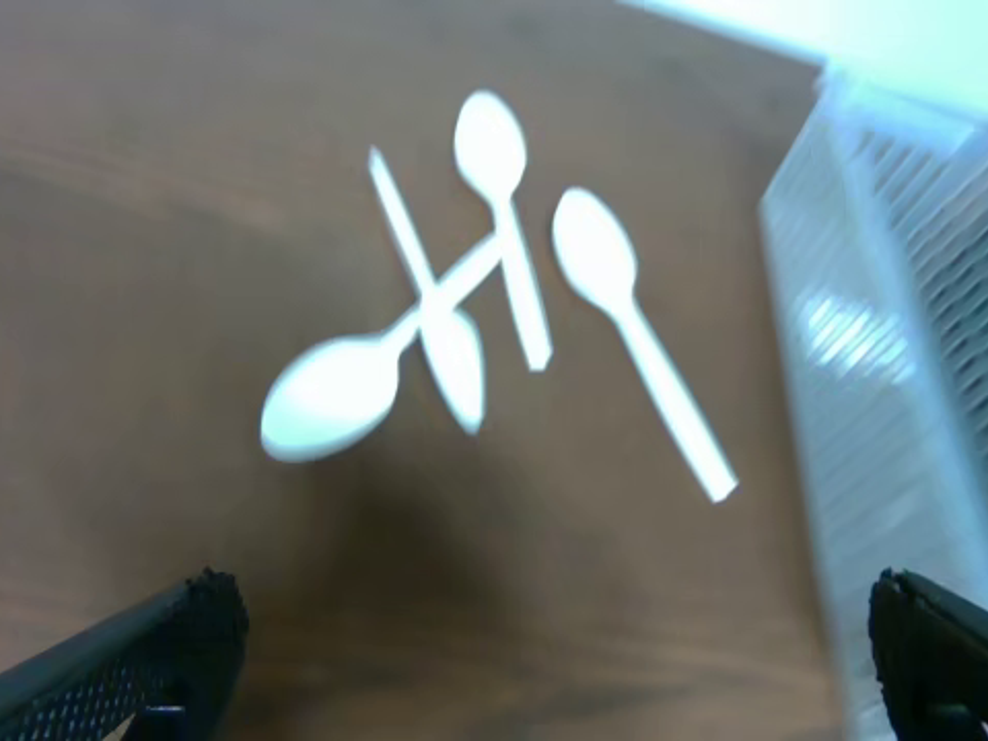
Q: Can you tell how far the spoon at pixel (593, 248) is from the camera? (Unit: inches) Round it.
A: About 14in from the camera.
Q: How far sideways must you move the gripper to be aligned with the spoon at pixel (593, 248)? (Unit: inches) Round it.
A: Roughly 1in right.
